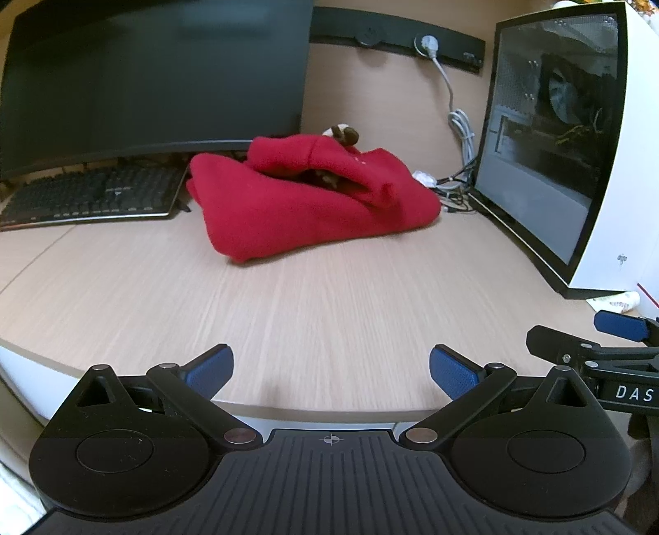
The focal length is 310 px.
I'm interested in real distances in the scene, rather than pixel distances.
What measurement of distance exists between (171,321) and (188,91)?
350 mm

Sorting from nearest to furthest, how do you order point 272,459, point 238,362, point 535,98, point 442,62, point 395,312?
1. point 272,459
2. point 238,362
3. point 395,312
4. point 535,98
5. point 442,62

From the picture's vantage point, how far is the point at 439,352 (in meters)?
0.126

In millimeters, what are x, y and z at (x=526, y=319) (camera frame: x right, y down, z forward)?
(218, 53, 287)

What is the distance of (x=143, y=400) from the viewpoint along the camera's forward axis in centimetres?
8.1

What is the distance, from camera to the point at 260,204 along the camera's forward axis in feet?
1.049

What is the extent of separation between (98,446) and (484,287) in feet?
1.214

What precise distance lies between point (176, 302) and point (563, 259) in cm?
46.8

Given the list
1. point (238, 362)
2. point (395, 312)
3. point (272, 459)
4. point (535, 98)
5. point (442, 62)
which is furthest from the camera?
point (442, 62)

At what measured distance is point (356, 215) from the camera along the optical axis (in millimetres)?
374

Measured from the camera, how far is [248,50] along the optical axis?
13.99 inches

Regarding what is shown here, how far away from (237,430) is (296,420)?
0.436 feet

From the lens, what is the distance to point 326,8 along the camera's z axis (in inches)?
17.85

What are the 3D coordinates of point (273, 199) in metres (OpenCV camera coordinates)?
(-0.059, -0.077, 0.327)

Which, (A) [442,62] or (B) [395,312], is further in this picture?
(A) [442,62]

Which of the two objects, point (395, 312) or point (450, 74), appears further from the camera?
point (450, 74)

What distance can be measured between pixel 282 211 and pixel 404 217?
0.580 feet

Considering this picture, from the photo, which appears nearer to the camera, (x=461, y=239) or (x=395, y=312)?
(x=395, y=312)

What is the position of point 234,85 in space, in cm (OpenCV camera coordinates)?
(-13.7, -27.2, 38.2)

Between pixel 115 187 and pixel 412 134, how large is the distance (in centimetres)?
59.3

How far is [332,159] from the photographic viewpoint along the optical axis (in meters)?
0.342

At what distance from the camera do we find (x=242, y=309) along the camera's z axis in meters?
0.268

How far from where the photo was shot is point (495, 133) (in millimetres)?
510
